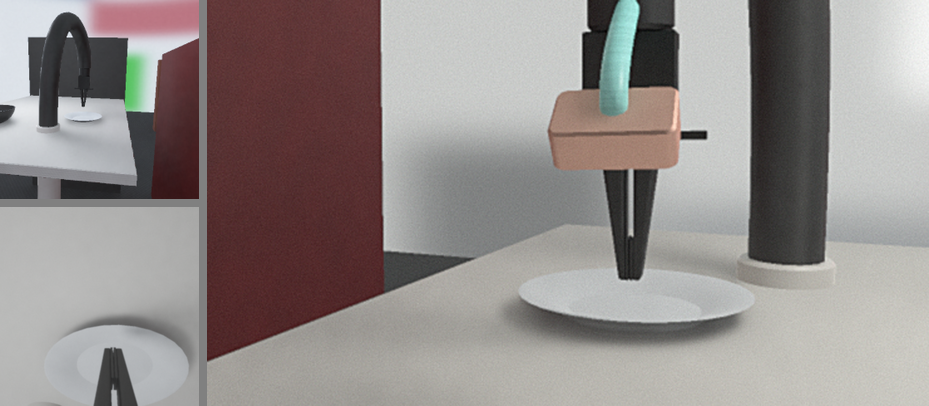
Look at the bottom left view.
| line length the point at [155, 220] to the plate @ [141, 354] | 14.7 centimeters |
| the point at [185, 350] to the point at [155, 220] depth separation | 7.9 centimeters |
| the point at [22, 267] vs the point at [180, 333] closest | the point at [22, 267] |
